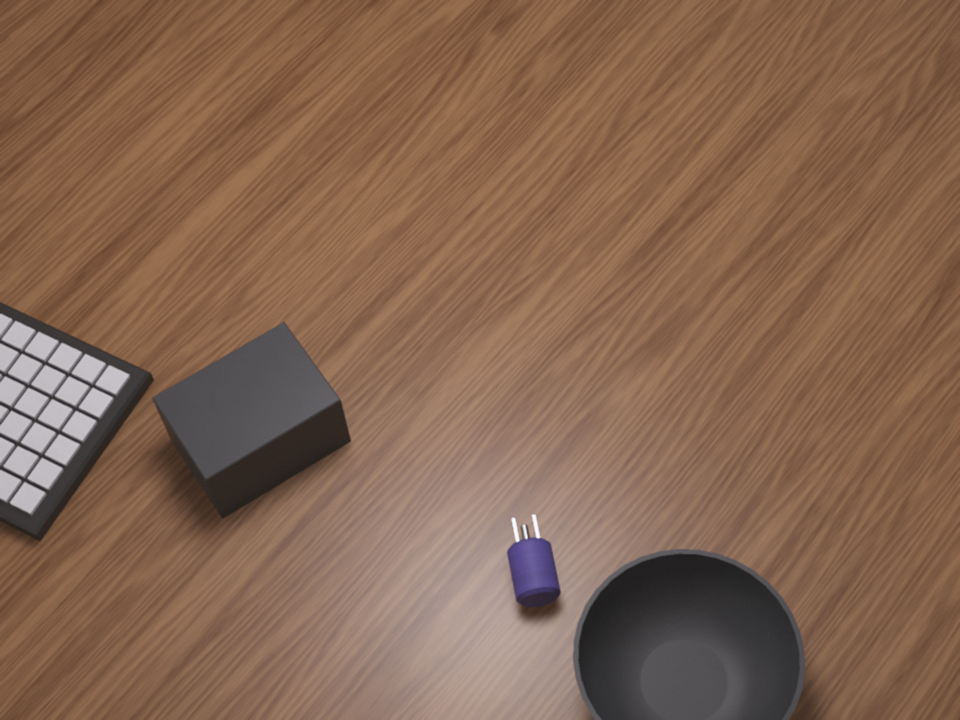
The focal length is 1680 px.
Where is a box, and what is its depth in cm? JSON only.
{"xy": [253, 419], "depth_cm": 103.3}
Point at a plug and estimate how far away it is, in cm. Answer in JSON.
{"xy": [533, 569], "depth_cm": 100.8}
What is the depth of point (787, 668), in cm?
96.6
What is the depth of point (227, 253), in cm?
116.4
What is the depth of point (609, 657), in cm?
99.3
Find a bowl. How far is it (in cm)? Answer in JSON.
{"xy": [688, 642], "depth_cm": 100.5}
